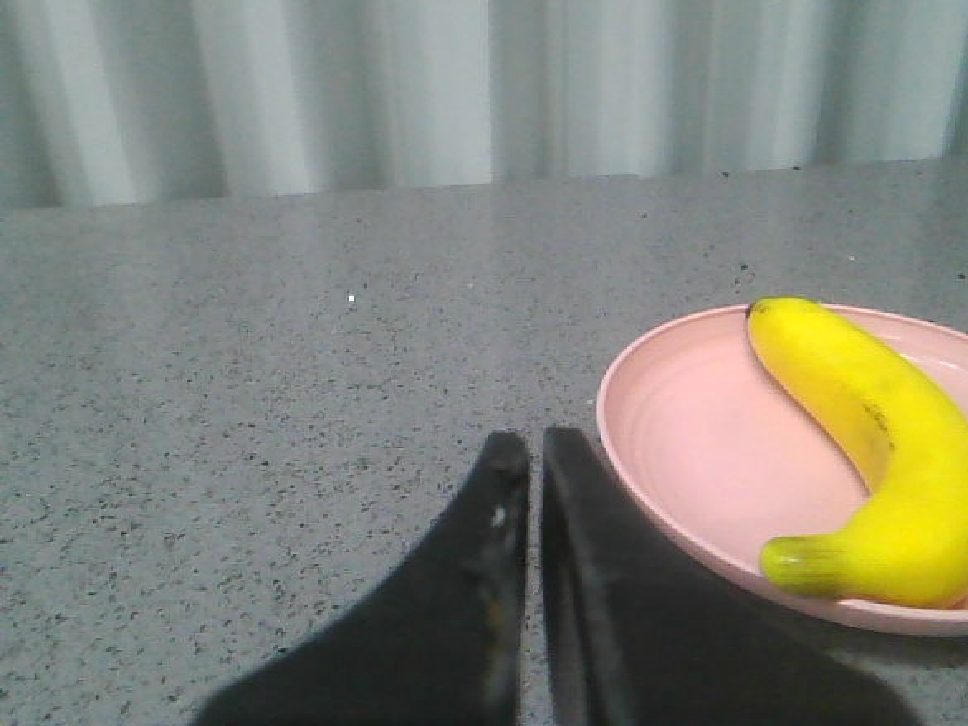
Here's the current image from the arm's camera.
> Is the banana located at (886, 447) leftward or rightward of the gripper?
Right.
> Is the pink plate located at (694, 447) leftward or rightward of the gripper?
Right.
> Would the gripper still be short of the banana located at (886, 447) after advancing 86 mm in the direction it points? (yes/no)
Yes.
> What is the depth gap between the gripper fingertips and the pink plate located at (694, 447), along the approach direction only? (Unit: millimetres) No need to be exact.
209 mm.
